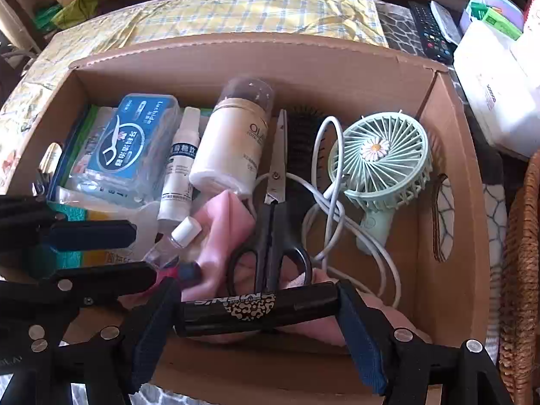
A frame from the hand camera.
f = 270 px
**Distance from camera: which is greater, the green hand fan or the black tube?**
green hand fan

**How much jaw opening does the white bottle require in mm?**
45

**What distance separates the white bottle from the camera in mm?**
176

